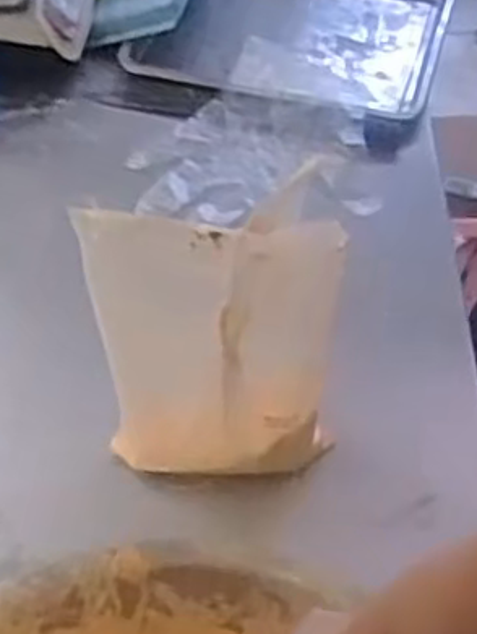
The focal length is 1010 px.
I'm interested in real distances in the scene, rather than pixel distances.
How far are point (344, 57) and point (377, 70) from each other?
0.04m

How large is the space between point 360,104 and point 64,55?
302mm

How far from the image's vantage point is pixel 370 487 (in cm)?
74.8

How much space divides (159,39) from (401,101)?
0.832 ft

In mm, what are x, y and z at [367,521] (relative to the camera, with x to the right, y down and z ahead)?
(93, 146, 732)

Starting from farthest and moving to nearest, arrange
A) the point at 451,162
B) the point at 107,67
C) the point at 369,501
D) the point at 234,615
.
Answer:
the point at 451,162 > the point at 107,67 > the point at 369,501 > the point at 234,615

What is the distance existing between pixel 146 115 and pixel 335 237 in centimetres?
44.0

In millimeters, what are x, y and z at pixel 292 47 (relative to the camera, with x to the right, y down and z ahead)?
(55, -276, 1015)

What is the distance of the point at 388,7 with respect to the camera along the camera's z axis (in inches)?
42.25

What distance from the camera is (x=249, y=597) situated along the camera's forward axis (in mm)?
614

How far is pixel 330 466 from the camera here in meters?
0.76

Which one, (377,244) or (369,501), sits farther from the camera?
(377,244)

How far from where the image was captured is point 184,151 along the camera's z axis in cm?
95.8

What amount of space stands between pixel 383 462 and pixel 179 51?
490 mm

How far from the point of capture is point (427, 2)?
106.8 cm

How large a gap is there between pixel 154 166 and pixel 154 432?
31.2 centimetres

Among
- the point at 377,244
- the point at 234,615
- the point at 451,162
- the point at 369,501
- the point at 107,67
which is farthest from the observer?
the point at 451,162

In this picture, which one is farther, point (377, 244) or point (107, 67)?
point (107, 67)

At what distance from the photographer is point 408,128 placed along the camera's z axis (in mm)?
962

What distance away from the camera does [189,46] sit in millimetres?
1024

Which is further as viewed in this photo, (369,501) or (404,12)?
(404,12)

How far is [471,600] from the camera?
46.6 cm

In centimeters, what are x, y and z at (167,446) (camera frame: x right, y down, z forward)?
(-4.9, 9.1, 73.3)
